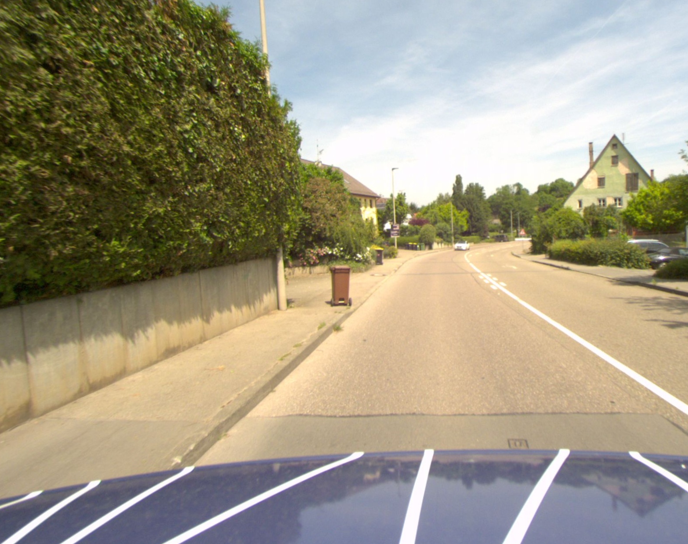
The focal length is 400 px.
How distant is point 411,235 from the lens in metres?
60.3

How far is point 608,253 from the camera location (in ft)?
56.9

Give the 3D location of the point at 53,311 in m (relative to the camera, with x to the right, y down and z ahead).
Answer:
(-2.45, 0.32, 4.19)

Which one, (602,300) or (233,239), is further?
(602,300)

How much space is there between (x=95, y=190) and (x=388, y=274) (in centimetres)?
1716

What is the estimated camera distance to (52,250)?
3763 millimetres

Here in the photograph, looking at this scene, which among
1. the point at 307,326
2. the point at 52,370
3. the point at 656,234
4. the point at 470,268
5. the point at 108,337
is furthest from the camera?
the point at 656,234

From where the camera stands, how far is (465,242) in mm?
58955

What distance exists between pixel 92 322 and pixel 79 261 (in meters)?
0.72

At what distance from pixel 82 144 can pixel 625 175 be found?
4760cm

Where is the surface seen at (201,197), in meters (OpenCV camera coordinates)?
(-1.67, -0.94, 5.42)

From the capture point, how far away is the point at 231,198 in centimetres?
617

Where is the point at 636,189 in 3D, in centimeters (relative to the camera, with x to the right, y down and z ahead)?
(2751, -769, 3242)

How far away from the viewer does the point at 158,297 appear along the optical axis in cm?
543

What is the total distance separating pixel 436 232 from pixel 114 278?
56984 millimetres

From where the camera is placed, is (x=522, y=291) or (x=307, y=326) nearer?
(x=307, y=326)

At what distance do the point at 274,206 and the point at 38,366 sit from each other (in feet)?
14.7

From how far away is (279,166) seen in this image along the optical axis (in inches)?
305

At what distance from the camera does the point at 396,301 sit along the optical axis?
11.4 meters

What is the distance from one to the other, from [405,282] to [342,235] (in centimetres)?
551

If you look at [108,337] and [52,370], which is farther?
[108,337]

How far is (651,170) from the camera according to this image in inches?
1404

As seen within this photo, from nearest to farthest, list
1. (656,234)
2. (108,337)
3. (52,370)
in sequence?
1. (52,370)
2. (108,337)
3. (656,234)
